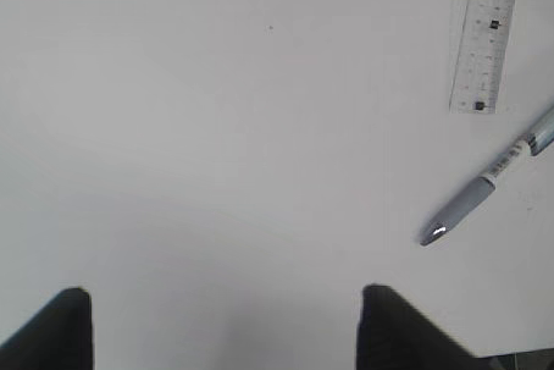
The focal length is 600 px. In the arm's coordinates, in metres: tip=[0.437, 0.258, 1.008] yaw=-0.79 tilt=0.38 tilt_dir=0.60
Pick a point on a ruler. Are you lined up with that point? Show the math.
Ruler: at (492, 26)
Where the gripper would land: (191, 228)
Error right in the image ≈ 0.184 m
Error up in the image ≈ 0.126 m
Image right, in the arm's axes = (cos(yaw), sin(yaw)) = (cos(-0.79), sin(-0.79)) = (0.704, -0.710)
Image up, in the arm's axes = (-sin(yaw), cos(yaw)) = (0.710, 0.704)
Move = error right × image right + error up × image up = 0.184 × (0.704, -0.710) + 0.126 × (0.710, 0.704) = (0.219, -0.042) m
New position = tip + move = (0.437, 0.258) + (0.219, -0.042) = (0.656, 0.216) m
Distance to move = √(0.219² + (-0.042)²) = 0.223 m
Lined up (within 0.02 m)? 0.223 ≥ 0.02, so no
